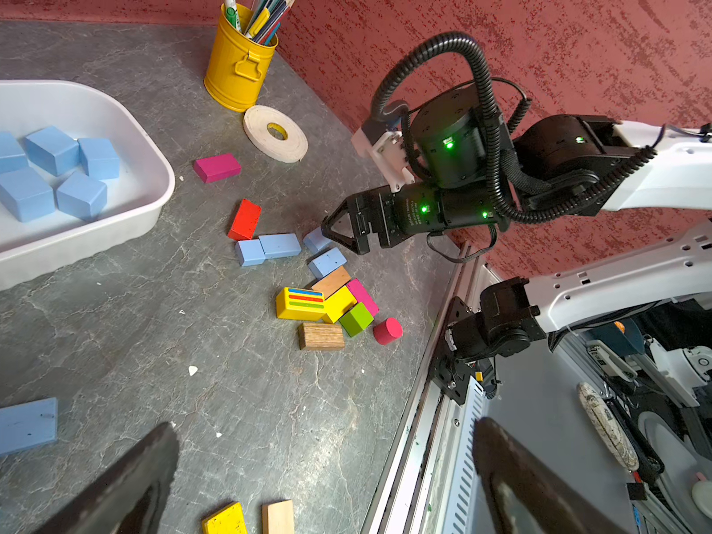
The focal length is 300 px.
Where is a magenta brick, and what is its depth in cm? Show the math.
Pixel: (217, 167)
Edge pixels: (196, 172), (238, 163)
Size in pixels = √((238 - 196)² + (172 - 163)²) = 43 px
True size ≈ 6.3 cm
Distance = focal length × true size / size in pixels = 300 × 6.3 / 43 = 44.0 cm
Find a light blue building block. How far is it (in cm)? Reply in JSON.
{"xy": [54, 151], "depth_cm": 30.1}
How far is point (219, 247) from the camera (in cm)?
38.6
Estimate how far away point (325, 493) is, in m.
0.31
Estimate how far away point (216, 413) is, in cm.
29.4
